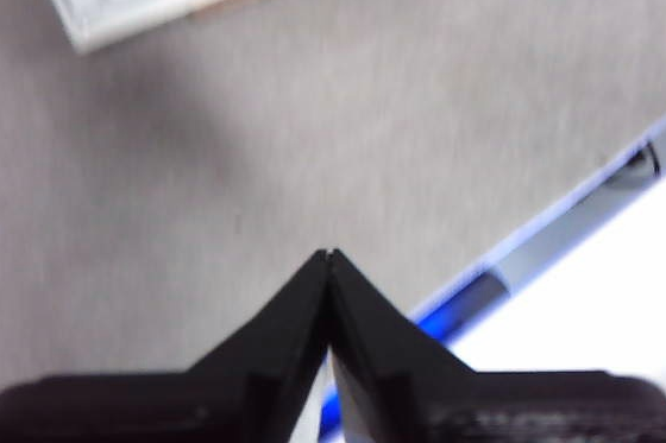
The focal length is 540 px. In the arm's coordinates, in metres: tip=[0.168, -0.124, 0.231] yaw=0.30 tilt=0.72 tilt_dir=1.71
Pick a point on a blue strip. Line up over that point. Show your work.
Blue strip: at (462, 302)
Spot straight below the gripper: (279, 331)
Offset right in the picture ≈ 0.119 m
Offset up in the picture ≈ 0.019 m
Picture right, in the arm's axes = (cos(yaw), sin(yaw)) = (cos(0.30), sin(0.30)) = (0.955, 0.296)
Picture up, in the arm's axes = (-sin(yaw), cos(yaw)) = (-0.296, 0.955)
Move = offset right × picture right + offset up × picture up = 0.119 × (0.955, 0.296) + 0.019 × (-0.296, 0.955) = (0.108, 0.053) m
Target = tip + move = (0.168, -0.124) + (0.108, 0.053) = (0.276, -0.071) m
Distance to move = √(0.108² + 0.053²) = 0.120 m
Already lined up (within 0.02 m)? 0.120 ≥ 0.02, so no
